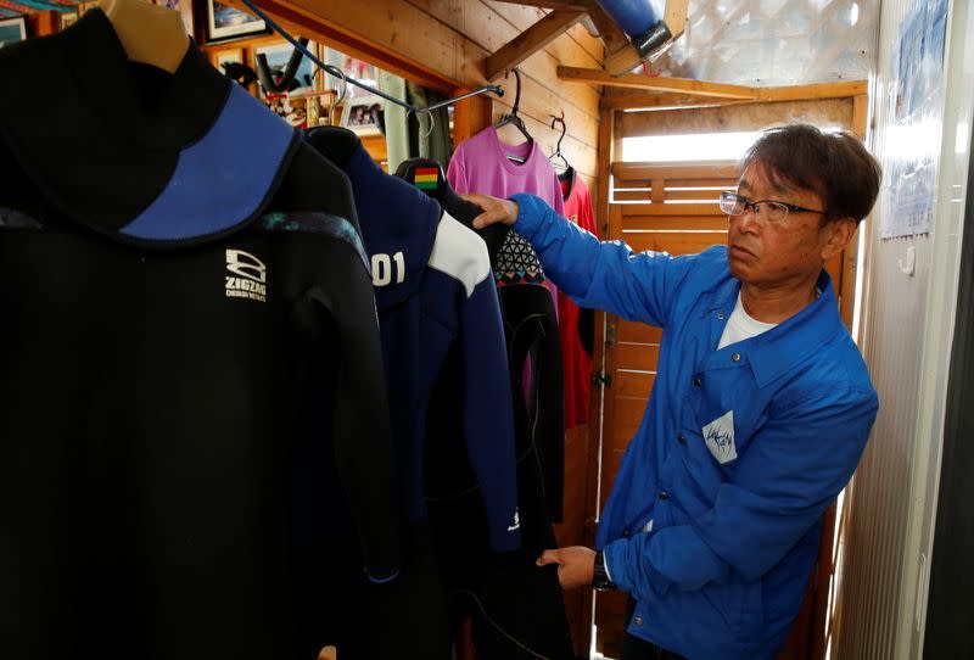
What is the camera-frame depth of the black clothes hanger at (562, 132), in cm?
238.0
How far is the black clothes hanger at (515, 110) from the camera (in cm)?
184.8
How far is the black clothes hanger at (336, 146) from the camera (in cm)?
102.1
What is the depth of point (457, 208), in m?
1.303
